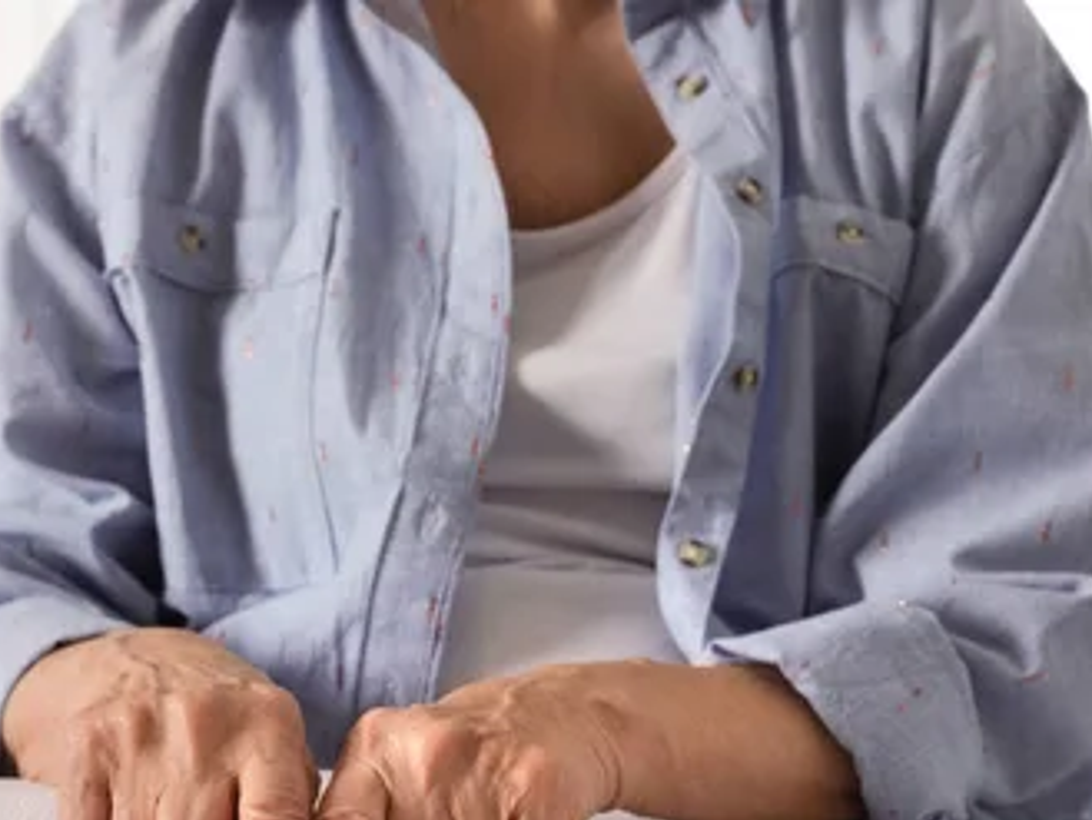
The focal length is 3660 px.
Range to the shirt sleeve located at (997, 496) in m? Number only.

1.46

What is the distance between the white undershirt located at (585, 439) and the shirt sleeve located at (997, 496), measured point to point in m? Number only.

0.18

